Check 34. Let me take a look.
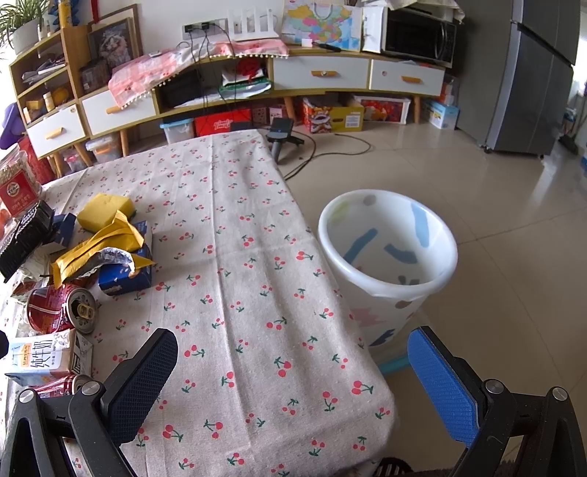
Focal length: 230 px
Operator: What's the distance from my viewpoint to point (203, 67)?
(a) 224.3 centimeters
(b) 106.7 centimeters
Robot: (b)
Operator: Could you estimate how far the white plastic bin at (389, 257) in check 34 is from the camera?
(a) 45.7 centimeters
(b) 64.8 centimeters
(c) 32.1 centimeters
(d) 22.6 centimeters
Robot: (a)
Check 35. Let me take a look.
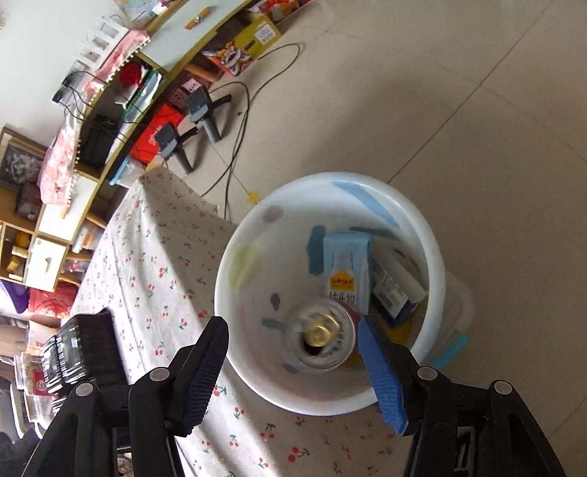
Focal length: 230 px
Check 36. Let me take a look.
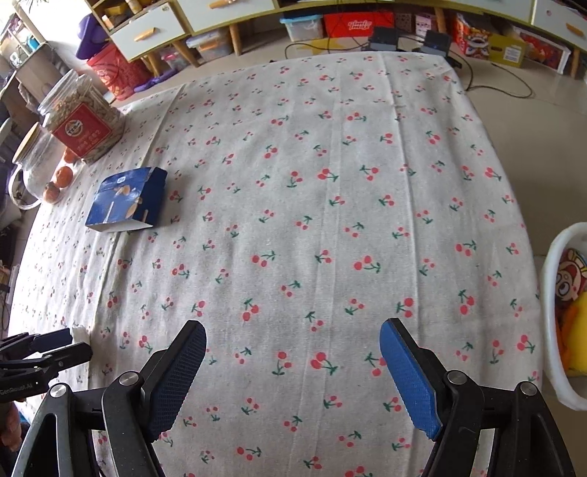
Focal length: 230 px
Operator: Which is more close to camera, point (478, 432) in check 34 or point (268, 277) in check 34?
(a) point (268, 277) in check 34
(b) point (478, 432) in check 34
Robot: (b)
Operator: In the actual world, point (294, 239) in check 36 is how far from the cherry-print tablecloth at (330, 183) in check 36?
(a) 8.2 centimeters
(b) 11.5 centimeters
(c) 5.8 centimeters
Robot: (c)
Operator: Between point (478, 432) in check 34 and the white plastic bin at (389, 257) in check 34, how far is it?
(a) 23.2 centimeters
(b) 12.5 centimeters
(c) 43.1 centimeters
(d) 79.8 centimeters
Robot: (c)
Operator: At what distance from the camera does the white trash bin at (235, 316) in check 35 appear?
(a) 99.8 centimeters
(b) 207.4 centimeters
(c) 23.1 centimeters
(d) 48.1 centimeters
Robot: (c)
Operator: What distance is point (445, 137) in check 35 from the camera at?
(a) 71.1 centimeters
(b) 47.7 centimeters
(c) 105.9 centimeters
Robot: (b)
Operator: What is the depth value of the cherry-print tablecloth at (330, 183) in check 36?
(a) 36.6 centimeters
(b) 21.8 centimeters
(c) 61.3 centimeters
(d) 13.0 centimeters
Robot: (b)
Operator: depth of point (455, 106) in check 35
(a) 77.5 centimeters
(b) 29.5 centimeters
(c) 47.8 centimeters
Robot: (c)
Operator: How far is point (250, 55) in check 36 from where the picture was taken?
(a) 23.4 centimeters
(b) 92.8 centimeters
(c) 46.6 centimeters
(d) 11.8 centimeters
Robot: (b)
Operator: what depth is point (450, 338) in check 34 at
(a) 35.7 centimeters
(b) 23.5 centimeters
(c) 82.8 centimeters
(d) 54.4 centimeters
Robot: (d)
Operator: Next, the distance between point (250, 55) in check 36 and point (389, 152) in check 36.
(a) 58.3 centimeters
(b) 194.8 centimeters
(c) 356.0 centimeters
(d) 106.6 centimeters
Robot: (d)
